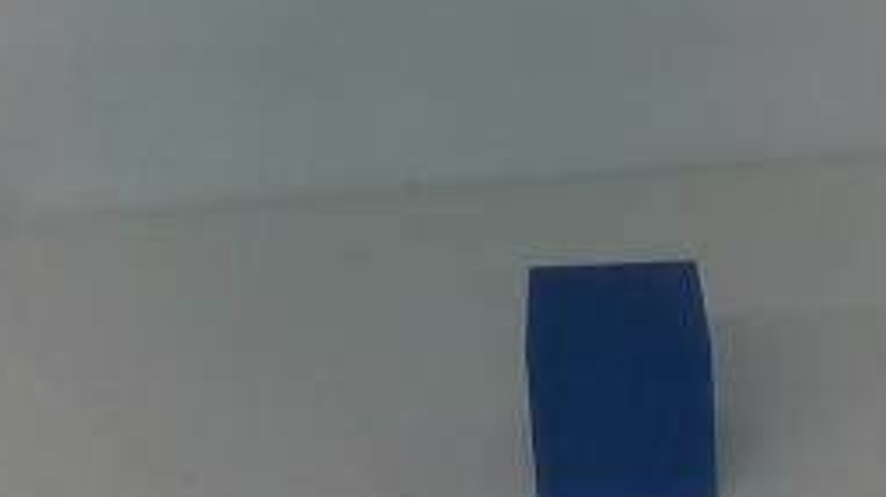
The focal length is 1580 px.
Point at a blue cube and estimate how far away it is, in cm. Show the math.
Location: (614, 327)
Endpoints: (531, 388), (713, 381)
Span in pixels = √((713 - 531)² + (388 - 381)²) = 182 px
True span ≈ 4.9 cm
Depth = focal length · true span / span in pixels = 1580 · 4.9 / 182 = 42.5 cm
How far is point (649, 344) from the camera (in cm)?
42.9
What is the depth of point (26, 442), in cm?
51.3
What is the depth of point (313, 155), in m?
0.649
